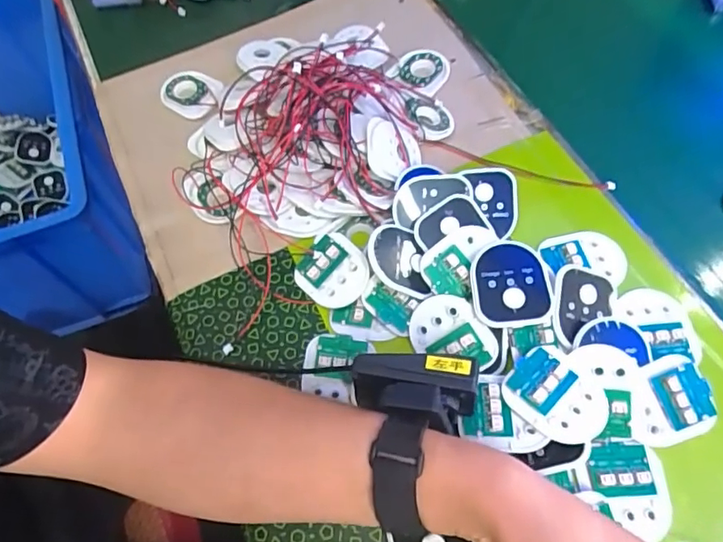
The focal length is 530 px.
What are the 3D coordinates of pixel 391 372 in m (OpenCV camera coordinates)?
(0.016, 0.057, 0.298)

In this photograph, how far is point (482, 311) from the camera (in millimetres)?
348

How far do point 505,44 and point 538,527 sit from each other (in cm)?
125.6

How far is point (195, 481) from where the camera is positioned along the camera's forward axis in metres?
0.282

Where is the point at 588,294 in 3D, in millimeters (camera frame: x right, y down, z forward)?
(153, 16, 368)

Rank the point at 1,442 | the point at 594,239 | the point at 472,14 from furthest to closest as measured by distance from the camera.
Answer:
the point at 472,14 > the point at 594,239 > the point at 1,442

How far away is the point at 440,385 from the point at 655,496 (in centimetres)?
15.4

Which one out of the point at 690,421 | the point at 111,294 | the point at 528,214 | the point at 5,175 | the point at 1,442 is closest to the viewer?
the point at 1,442

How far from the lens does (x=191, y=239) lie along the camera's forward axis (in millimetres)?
430

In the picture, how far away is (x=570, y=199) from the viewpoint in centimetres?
43.4

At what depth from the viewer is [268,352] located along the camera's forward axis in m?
0.381

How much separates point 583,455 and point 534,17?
1.139 meters

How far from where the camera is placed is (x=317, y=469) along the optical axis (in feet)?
0.906

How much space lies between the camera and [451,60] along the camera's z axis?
0.502m

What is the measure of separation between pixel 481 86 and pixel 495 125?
4.7 centimetres

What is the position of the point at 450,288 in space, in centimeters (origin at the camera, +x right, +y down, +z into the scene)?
(6.1, 1.2, 36.9)

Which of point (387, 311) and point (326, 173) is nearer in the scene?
point (387, 311)

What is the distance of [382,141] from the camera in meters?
0.419

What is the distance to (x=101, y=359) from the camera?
0.322 m

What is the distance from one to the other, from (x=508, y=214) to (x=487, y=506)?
0.229 meters

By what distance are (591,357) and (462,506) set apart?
144 millimetres

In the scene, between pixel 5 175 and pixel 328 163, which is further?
pixel 5 175
